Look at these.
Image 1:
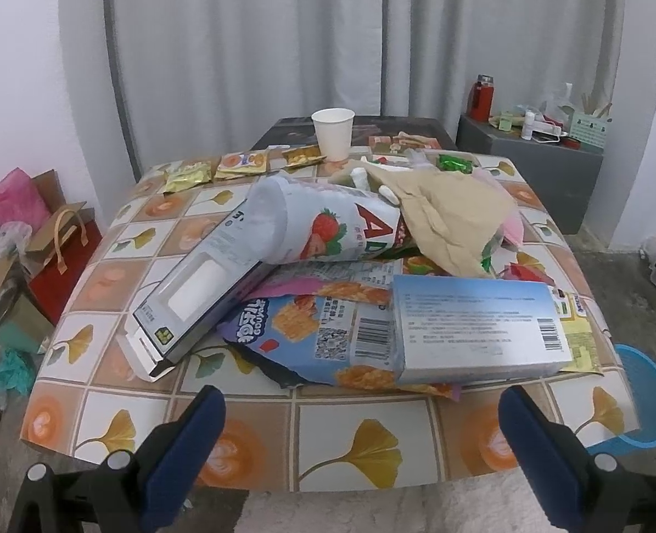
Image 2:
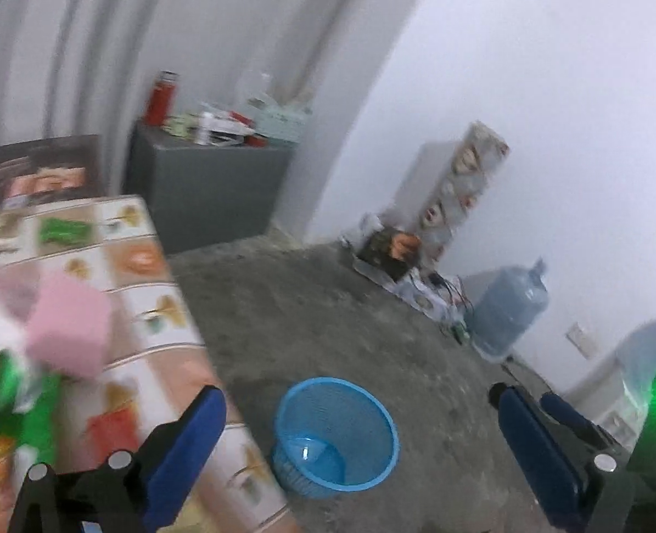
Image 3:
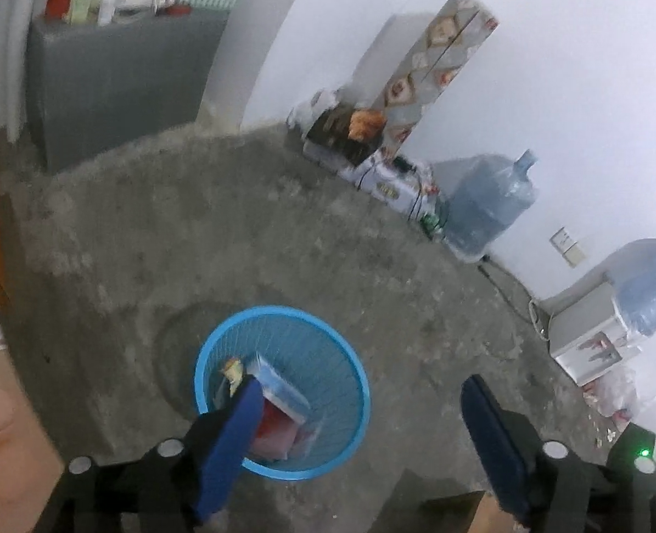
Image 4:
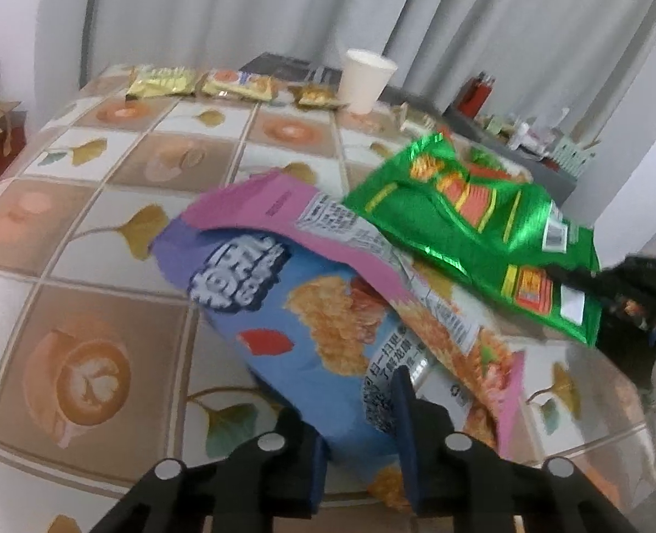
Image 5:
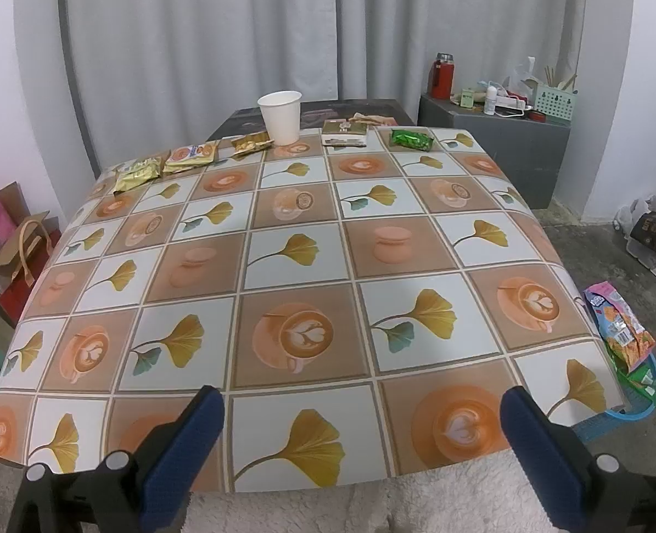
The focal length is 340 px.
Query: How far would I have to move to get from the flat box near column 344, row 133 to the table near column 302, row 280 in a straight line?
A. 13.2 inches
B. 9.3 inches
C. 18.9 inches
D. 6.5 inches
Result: A.
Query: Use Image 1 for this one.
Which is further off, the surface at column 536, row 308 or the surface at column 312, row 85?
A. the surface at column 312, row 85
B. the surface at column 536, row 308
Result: A.
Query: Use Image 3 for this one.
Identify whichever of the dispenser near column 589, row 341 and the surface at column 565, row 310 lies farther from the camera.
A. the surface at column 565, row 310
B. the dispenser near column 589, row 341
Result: A.
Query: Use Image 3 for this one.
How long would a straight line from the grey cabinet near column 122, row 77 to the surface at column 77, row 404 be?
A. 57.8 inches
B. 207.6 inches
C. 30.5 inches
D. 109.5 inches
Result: C.
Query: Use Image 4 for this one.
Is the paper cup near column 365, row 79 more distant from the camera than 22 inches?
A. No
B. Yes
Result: A.
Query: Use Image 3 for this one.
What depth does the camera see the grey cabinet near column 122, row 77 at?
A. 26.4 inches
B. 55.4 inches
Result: A.
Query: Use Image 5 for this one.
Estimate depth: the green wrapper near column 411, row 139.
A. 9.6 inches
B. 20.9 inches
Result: B.
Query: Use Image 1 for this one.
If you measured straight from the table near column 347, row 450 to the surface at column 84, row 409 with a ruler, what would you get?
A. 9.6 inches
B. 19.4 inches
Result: A.
